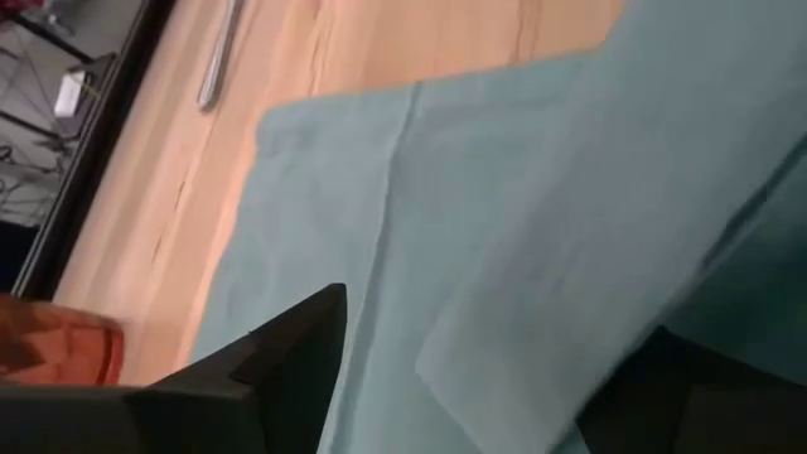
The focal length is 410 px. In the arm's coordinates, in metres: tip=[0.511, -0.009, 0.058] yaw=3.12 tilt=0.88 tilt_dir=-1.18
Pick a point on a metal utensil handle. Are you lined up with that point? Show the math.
Metal utensil handle: pixel (214, 76)
Where the gripper would land if it went straight down: (497, 335)
Offset right in the image ≈ -0.199 m
Offset up in the image ≈ 0.212 m
Image right, in the arm's axes = (cos(yaw), sin(yaw)) = (cos(3.12), sin(3.12)) = (-1.000, 0.022)
Image up, in the arm's axes = (-sin(yaw), cos(yaw)) = (-0.022, -1.000)
Move = offset right × image right + offset up × image up = -0.199 × (-1.000, 0.022) + 0.212 × (-0.022, -1.000) = (0.194, -0.216) m
Target = tip + move = (0.511, -0.009) + (0.194, -0.216) = (0.705, -0.225) m
Distance to move = √(0.194² + (-0.216)²) = 0.290 m
Lined up (within 0.02 m)? 0.290 ≥ 0.02, so no
